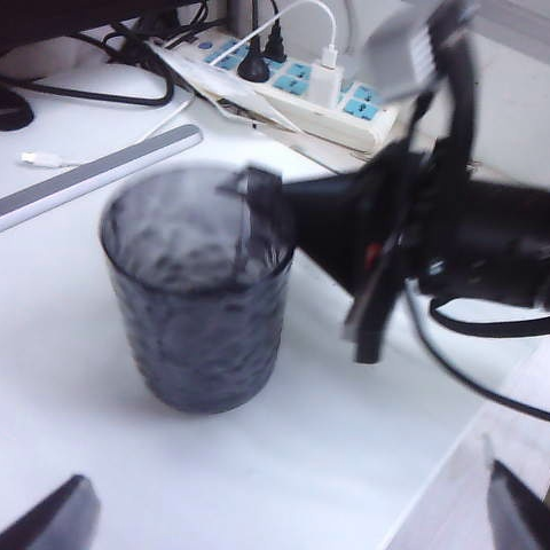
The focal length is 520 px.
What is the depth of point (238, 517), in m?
0.243
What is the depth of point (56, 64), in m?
0.485
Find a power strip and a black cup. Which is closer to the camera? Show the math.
Power strip: at (301, 101), depth ≈ 57.3 cm
Black cup: at (195, 304), depth ≈ 19.7 cm
Comparison: 19.7 < 57.3
Closer to the camera: black cup
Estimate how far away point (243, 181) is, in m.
0.247
